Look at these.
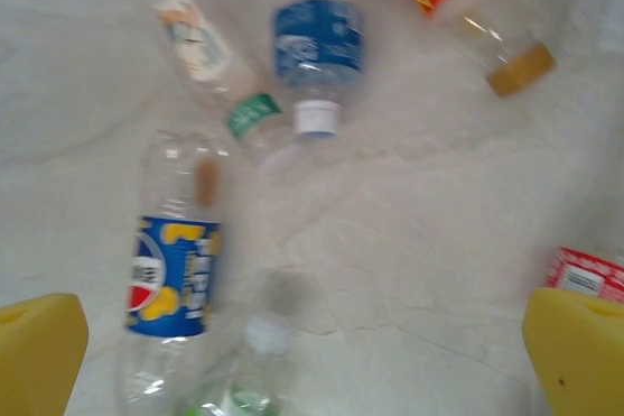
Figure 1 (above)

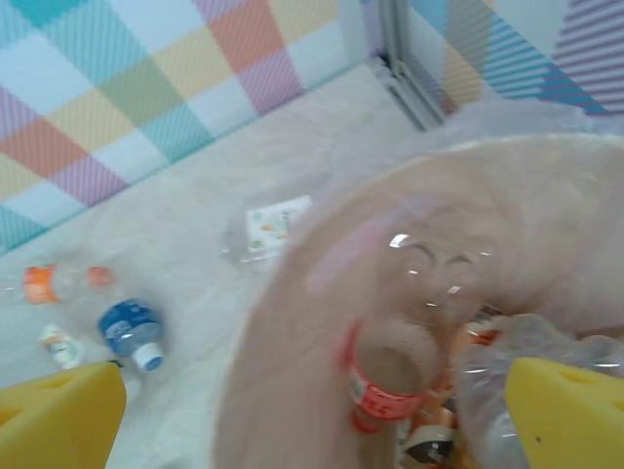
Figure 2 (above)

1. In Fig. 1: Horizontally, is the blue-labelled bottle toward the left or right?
left
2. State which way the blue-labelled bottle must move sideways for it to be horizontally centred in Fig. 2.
right
